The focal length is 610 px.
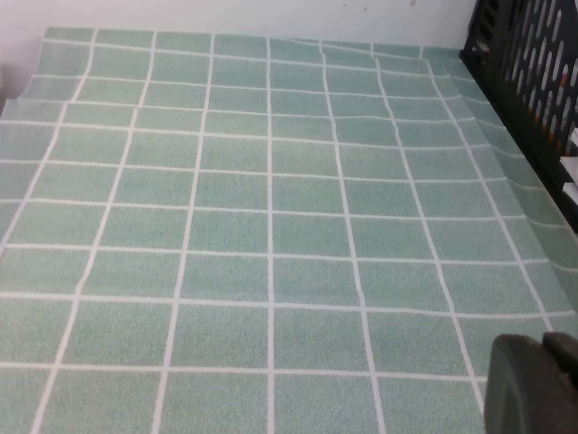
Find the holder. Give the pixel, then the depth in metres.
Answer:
[531, 35], 0.472 metres

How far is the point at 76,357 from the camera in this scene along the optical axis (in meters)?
0.287

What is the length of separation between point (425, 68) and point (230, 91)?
190 mm

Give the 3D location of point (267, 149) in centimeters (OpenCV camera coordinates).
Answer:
(-1.5, -4.8, 44.1)

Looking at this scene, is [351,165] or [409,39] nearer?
[351,165]

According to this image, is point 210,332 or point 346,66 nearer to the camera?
point 210,332

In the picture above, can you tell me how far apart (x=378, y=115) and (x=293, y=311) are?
22.9cm

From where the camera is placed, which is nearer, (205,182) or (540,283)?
(540,283)

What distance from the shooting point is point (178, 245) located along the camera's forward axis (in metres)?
0.352

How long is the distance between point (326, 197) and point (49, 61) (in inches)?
10.59

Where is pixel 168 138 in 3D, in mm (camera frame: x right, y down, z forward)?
(-85, -55, 439)

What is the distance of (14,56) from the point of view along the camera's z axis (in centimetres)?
56.7

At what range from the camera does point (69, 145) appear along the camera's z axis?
1.383 feet

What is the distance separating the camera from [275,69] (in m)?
0.538

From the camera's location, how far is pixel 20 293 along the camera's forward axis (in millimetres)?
315

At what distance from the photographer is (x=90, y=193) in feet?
1.258

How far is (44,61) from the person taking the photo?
0.509 meters

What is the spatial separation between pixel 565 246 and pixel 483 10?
276 millimetres
